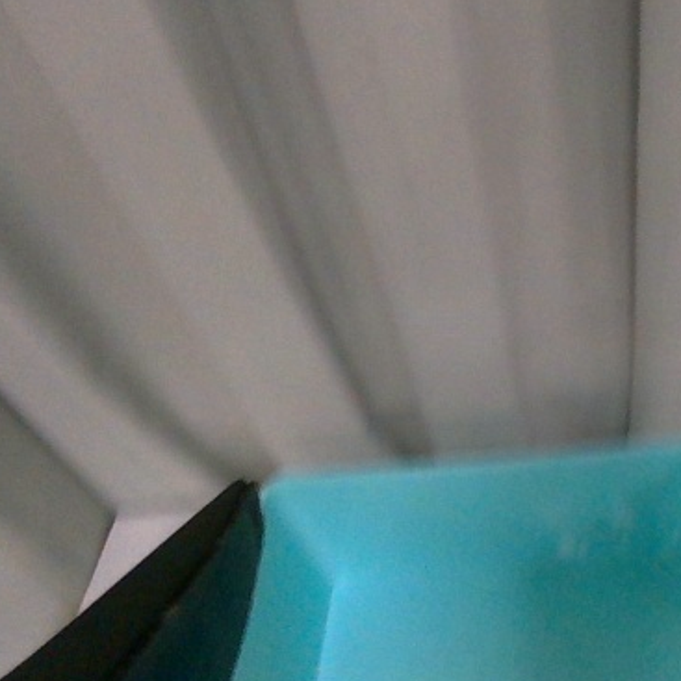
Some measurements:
What forward advance puts the fingertips level with the teal plastic bin at (440, 605)? Measure in cm. No need to be exact.
Answer:
20 cm
Tell me the horizontal and vertical moves to align the end effector with the teal plastic bin at (440, 605). Measure in cm. No need to be exact.
Answer:
left 2 cm; down 27 cm
